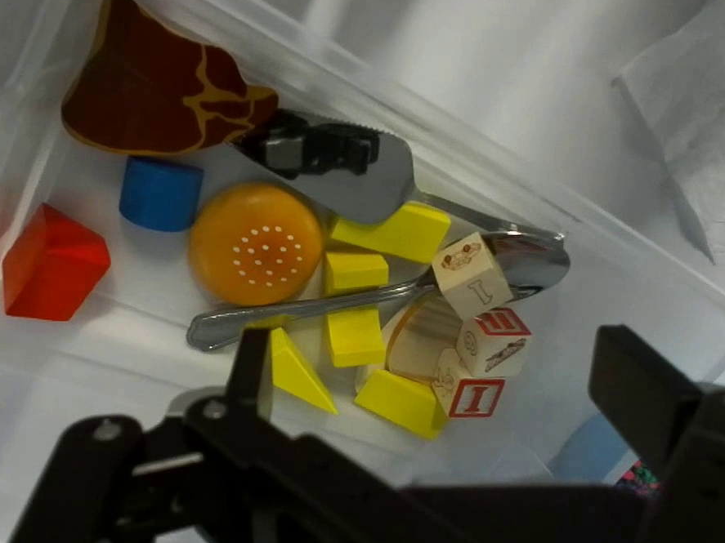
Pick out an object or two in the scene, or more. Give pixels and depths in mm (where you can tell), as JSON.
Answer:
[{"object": "spatula", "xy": [369, 177], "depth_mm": 303}, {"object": "letter block", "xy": [472, 280], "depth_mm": 326}, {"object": "silver spoon", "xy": [239, 324]}, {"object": "toy steak", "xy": [149, 84], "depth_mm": 254}, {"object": "red block", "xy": [55, 264], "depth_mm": 263}, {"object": "toy bun", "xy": [255, 247], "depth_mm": 303}]

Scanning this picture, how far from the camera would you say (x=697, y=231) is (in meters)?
0.406

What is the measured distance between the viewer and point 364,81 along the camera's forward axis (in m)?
0.298

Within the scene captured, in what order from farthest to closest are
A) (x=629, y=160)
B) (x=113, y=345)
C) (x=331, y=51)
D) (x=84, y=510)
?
(x=629, y=160) → (x=113, y=345) → (x=331, y=51) → (x=84, y=510)

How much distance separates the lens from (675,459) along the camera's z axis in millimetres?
96

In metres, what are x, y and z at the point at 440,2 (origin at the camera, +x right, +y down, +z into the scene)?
(0.037, -0.128, 0.289)

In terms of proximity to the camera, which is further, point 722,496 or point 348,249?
point 348,249

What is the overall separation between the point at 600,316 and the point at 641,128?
129 millimetres

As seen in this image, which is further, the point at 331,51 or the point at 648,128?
the point at 648,128

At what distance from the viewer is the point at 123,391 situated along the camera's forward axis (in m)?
0.344

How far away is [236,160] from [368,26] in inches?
3.55

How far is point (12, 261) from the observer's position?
27.7 centimetres

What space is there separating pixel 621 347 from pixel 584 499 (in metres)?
0.063

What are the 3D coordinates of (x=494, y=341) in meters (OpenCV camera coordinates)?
(0.075, 0.040, 0.350)

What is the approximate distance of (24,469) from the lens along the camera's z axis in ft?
1.136

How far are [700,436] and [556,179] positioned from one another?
0.274 metres

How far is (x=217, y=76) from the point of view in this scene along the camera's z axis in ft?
0.856

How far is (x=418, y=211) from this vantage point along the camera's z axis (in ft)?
1.072
